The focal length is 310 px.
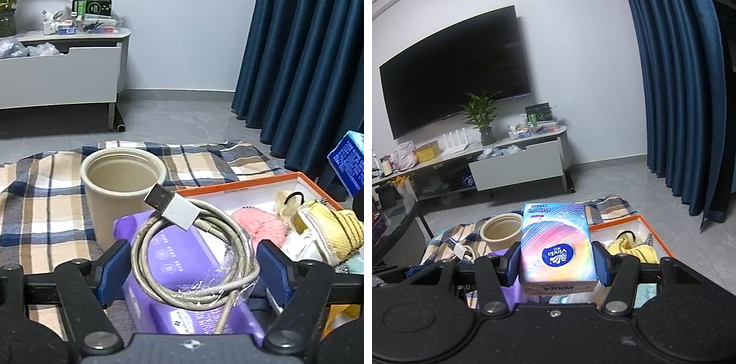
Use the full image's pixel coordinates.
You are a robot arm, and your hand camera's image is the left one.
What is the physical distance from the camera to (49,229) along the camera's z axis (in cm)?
36.8

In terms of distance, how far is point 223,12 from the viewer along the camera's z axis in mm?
1546

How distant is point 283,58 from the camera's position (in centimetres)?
128.5

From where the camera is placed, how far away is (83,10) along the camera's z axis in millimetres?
1269

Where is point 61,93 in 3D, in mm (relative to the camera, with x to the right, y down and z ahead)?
(-473, -344, 1128)

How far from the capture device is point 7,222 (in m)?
0.36

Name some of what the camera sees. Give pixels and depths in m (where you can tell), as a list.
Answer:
- coiled grey USB cable (195, 257)
- box (258, 184): 0.436 m
- TV stand (27, 73): 1.026 m
- beige cup (121, 195): 0.283 m
- black hair tie (293, 198)

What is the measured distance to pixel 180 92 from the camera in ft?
5.88

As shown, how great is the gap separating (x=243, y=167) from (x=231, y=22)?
1.39 m

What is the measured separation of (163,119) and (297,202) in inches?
49.54

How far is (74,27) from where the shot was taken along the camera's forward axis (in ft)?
3.80

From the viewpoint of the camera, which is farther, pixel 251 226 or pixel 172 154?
pixel 172 154

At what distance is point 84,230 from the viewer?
37.3cm

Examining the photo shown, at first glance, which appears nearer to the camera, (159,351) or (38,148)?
(159,351)

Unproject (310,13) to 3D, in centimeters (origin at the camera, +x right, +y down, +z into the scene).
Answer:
(54.3, -72.1, 111.4)

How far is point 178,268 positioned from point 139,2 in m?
1.55

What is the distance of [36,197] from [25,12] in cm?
129.9

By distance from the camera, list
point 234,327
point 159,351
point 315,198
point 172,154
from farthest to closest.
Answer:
1. point 172,154
2. point 315,198
3. point 234,327
4. point 159,351
